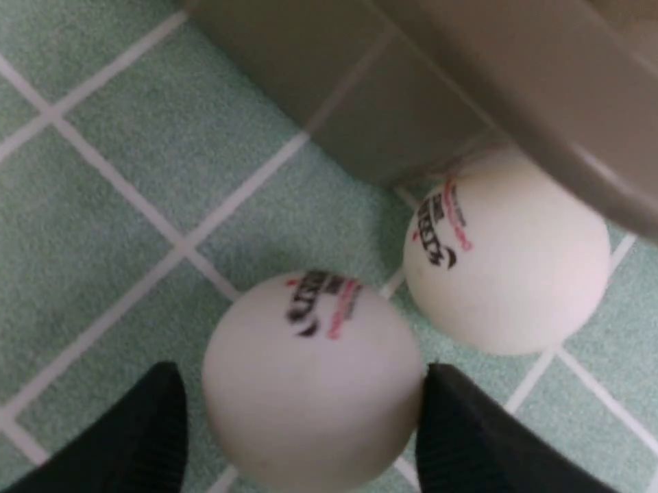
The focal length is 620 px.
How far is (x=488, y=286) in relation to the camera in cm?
11.9

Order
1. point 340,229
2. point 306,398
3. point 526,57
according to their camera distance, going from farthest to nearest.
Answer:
1. point 340,229
2. point 306,398
3. point 526,57

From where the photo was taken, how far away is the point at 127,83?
0.460 ft

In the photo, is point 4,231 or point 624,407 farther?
point 624,407

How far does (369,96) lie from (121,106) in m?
0.063

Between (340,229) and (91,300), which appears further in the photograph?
(340,229)

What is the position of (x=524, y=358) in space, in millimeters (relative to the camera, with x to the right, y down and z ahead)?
(47, 27, 153)

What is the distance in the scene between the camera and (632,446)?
15.6cm

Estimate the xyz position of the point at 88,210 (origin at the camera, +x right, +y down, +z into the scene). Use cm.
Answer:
(-5.2, -0.8, 13.0)

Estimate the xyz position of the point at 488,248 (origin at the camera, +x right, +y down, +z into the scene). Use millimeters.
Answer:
(30, 0, 118)

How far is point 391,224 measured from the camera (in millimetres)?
152

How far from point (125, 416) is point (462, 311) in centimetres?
6.6

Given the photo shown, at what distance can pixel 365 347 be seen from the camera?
0.101 metres

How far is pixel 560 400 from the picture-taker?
0.153 metres

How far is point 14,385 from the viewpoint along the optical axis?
11.7 centimetres

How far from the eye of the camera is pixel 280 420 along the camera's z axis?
3.78 inches

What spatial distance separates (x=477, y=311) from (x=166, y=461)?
0.208ft

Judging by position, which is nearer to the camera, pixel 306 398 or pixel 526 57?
pixel 526 57

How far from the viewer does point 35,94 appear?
0.133 meters

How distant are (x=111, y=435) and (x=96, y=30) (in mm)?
97

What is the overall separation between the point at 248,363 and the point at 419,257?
45 mm

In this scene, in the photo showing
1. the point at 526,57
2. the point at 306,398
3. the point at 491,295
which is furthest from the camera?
the point at 491,295

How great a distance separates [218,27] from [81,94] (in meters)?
0.034
